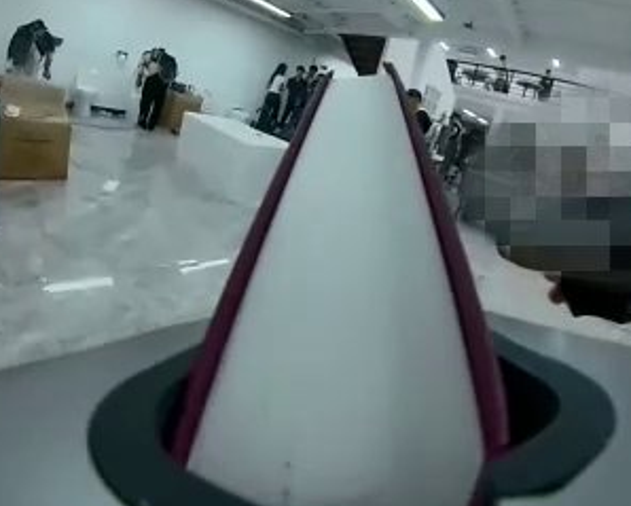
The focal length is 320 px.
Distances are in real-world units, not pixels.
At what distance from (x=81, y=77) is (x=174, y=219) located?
375.0 centimetres

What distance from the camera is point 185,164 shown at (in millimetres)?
3395

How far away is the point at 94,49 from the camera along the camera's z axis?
371.9 cm

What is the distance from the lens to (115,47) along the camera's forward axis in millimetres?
3874

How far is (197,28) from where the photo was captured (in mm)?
4291

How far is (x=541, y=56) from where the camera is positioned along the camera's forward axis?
9.799 feet

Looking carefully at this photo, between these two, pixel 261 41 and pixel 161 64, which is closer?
pixel 161 64

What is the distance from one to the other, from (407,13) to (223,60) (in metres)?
3.207

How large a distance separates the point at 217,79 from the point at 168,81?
1.101 metres

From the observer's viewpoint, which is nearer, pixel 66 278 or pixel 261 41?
pixel 66 278

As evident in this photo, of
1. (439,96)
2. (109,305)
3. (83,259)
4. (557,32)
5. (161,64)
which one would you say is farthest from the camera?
(439,96)

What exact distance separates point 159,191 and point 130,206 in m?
0.448

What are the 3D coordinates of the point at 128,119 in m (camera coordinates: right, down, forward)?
(-3.166, -2.007, 4.644)

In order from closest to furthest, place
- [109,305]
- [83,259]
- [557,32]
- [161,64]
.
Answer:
[109,305]
[83,259]
[557,32]
[161,64]

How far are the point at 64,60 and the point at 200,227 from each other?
4.010 m

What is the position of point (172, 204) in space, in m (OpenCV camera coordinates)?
(-1.148, -0.346, 2.488)

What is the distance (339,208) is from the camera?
9.9cm

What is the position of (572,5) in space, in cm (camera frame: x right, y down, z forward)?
(262.2, -233.3, 194.7)

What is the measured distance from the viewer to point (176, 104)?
4494mm

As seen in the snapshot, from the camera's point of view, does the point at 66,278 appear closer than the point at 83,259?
Yes

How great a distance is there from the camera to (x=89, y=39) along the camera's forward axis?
11.731ft

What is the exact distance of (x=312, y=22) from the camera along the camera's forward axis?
4.504 meters

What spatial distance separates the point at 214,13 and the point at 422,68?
3.614 metres
